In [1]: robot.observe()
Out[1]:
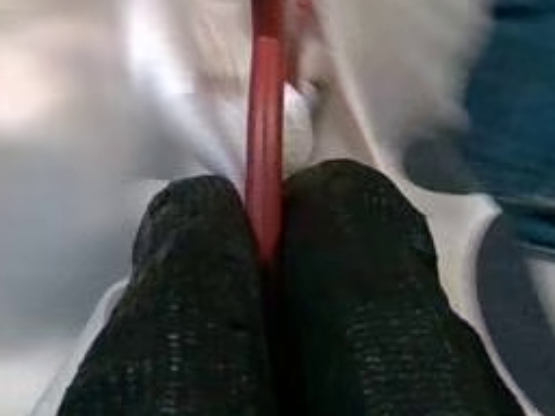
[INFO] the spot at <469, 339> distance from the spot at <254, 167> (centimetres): 3.0
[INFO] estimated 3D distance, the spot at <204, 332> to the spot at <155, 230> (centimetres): 1.8
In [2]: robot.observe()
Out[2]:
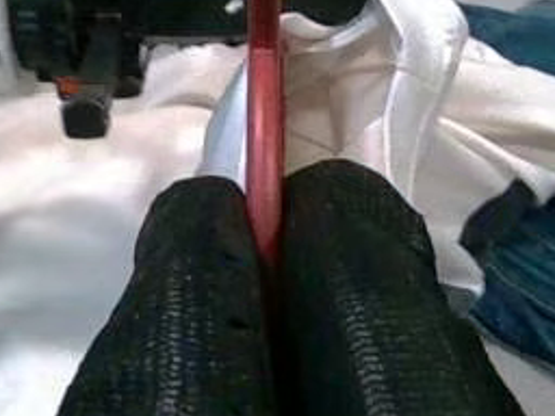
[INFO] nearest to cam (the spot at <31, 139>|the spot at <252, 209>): spot at <252, 209>
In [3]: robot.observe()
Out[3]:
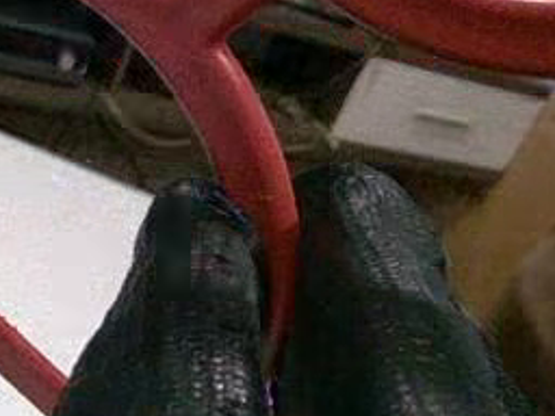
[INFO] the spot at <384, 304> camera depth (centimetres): 7.2
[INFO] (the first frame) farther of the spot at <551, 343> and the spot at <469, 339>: spot at <551, 343>
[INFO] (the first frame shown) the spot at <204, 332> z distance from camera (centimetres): 6.4
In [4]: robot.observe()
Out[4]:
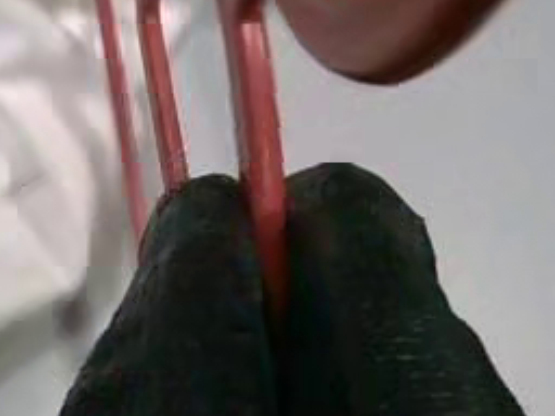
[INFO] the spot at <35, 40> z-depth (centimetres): 22.2
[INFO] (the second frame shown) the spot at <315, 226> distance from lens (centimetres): 8.1
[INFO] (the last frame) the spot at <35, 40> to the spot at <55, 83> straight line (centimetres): 1.3
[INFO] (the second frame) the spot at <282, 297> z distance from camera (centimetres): 7.7
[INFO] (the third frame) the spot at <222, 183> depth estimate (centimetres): 8.8
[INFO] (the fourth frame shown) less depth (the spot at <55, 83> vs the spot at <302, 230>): spot at <302, 230>
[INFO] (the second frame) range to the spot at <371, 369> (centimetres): 6.3
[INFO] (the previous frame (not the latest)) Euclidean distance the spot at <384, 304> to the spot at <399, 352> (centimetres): 0.5
